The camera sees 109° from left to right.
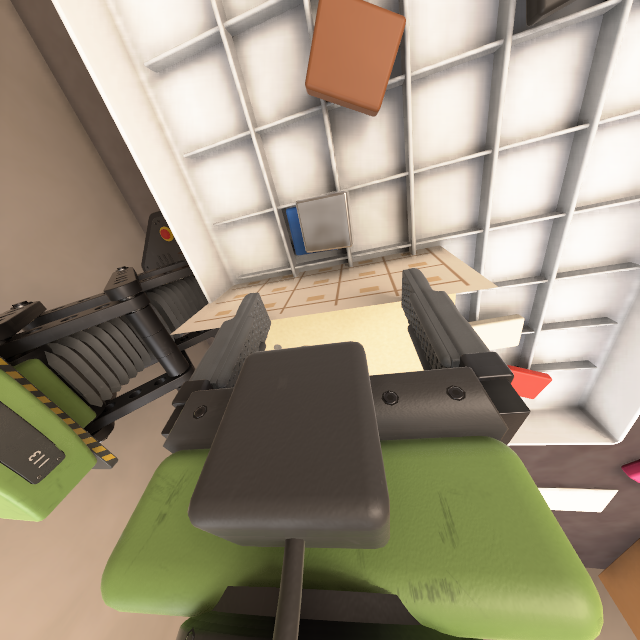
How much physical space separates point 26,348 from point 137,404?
0.187 metres

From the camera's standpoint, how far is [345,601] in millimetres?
36

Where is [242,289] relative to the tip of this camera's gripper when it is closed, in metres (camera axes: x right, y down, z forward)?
(-0.102, -0.022, 0.119)

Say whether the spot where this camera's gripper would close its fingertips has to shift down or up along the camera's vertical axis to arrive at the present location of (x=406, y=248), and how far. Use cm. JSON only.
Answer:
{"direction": "up", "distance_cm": 6.5}

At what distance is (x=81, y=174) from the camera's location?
0.838 metres

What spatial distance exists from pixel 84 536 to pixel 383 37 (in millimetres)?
1303

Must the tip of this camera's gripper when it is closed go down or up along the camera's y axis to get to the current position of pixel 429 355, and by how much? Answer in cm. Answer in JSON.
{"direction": "down", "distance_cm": 3.2}

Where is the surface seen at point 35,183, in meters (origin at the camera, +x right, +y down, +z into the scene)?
(-0.896, -0.430, 0.714)

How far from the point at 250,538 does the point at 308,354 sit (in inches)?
1.35

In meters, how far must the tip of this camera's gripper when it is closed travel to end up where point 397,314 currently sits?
0.139

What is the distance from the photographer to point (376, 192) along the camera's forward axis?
229 mm

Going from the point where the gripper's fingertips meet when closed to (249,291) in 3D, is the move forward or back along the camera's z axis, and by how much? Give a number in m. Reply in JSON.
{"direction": "forward", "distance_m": 0.105}

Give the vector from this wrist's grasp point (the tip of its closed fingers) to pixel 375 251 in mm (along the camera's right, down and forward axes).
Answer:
(53, -59, 88)

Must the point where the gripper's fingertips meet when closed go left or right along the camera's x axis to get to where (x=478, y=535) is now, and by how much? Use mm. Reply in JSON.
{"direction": "right", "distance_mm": 21}

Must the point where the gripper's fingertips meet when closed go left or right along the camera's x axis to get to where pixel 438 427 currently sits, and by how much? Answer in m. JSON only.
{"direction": "right", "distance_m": 0.022}

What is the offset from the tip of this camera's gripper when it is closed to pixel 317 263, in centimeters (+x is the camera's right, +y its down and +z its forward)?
(-1.0, -5.0, 10.3)

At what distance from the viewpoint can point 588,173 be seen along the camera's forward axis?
0.659 ft

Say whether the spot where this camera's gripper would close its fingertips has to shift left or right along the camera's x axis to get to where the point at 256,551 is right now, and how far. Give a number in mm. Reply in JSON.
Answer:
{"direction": "left", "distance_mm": 20}

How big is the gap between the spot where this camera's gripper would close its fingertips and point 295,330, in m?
0.149

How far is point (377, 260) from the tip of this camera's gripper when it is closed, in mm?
121
